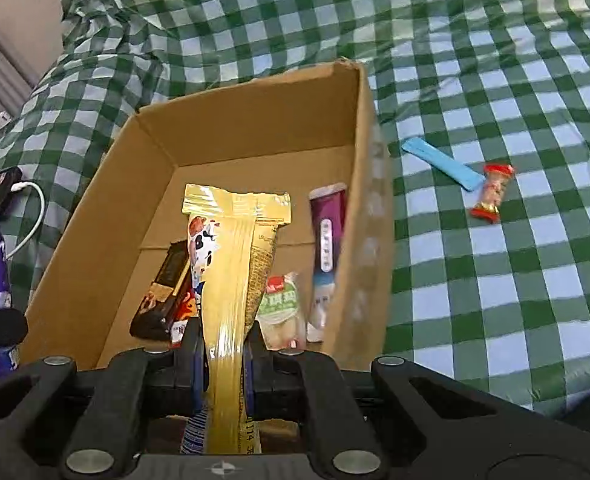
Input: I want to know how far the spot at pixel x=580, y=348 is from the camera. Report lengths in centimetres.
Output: roughly 29.2 centimetres
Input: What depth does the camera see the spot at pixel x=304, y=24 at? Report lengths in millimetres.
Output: roughly 670 millimetres
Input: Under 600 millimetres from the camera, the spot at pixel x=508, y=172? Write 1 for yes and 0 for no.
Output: 1
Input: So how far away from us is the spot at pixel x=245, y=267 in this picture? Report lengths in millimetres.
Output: roughly 134 millimetres
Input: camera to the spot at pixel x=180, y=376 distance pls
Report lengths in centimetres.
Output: roughly 9.3 centimetres
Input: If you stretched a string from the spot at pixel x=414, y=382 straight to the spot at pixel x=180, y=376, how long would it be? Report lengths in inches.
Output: roughly 2.0 inches
